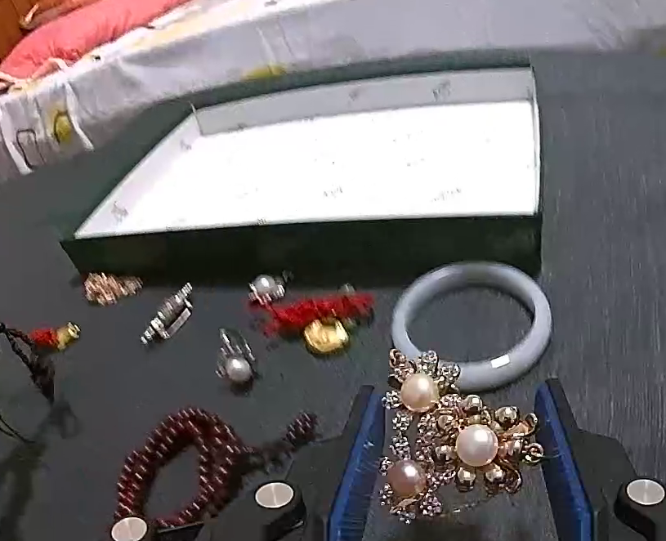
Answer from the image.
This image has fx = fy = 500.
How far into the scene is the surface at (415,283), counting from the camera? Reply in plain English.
The image puts the surface at (415,283) at a depth of 24.3 cm.
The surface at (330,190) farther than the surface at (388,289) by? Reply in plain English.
How much farther the surface at (330,190) is than the surface at (388,289) from the camera: 8.7 cm.
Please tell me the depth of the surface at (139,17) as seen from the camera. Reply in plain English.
The surface at (139,17) has a depth from the camera of 130.3 cm.
